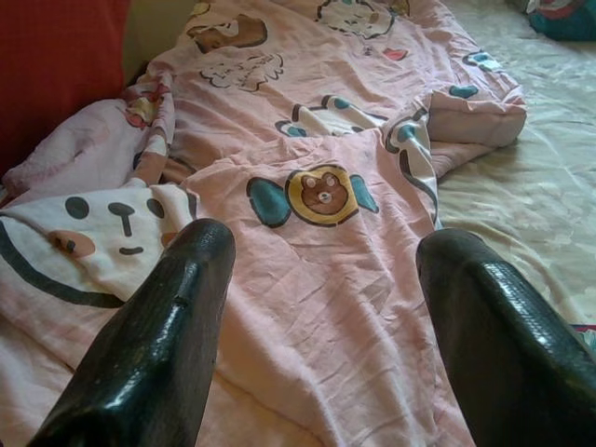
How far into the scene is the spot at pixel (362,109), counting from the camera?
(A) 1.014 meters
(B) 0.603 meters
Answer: (B)
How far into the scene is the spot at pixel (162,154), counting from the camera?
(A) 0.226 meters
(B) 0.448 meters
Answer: (B)
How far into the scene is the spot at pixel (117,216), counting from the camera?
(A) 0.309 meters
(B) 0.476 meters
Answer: (A)
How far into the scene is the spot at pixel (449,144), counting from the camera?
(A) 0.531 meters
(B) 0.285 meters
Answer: (A)
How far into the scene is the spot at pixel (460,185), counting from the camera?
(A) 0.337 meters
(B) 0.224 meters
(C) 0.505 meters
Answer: (C)
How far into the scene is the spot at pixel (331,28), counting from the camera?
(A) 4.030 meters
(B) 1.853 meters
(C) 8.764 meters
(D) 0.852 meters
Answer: (D)
